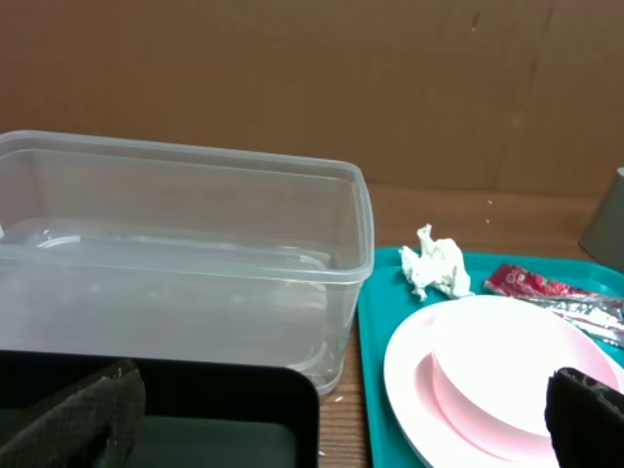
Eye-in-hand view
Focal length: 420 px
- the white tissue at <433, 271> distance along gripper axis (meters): 0.273
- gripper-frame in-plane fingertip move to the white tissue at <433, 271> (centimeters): right by 8.1 and down by 13.4
